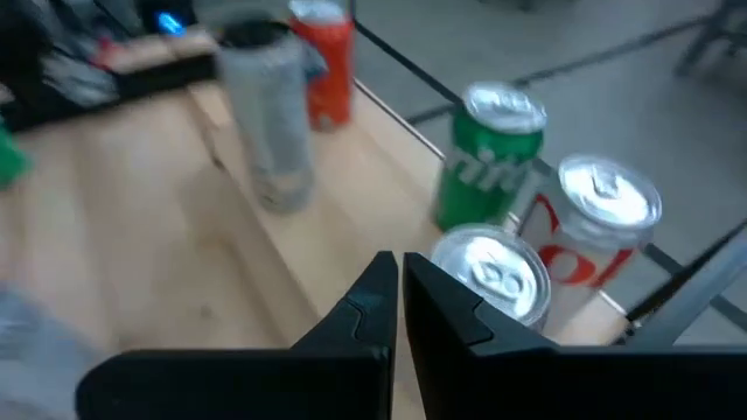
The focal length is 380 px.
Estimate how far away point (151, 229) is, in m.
0.394
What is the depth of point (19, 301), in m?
0.185
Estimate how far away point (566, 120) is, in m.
1.940
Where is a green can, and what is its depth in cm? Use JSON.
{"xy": [496, 153], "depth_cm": 25.1}
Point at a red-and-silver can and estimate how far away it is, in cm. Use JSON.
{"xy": [595, 235], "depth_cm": 19.8}
